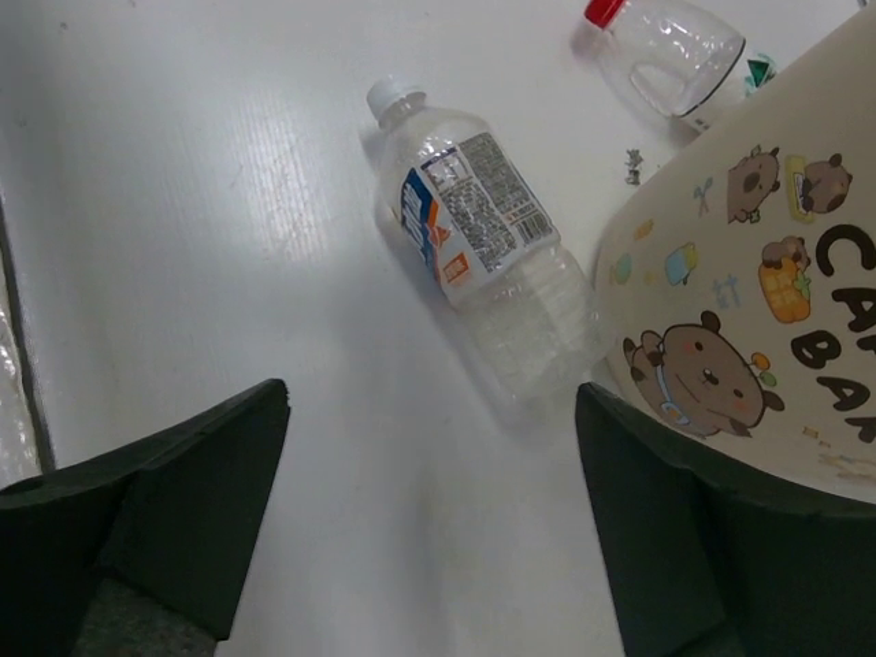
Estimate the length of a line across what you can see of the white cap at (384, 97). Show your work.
True size ≈ 2.7 cm
Edges: (368, 106), (411, 82)
Size in pixels = √((411 - 368)² + (106 - 82)²) = 49 px
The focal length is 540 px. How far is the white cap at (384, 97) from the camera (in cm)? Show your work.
Distance from the camera = focal length · true size / size in pixels = 540 · 2.7 / 49 = 29.8 cm
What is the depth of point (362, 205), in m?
0.325
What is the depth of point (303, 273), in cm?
30.8
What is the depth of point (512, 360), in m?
0.312
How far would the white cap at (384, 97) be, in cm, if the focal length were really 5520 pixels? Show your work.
Distance from the camera = focal length · true size / size in pixels = 5520 · 2.7 / 49 = 304.2 cm
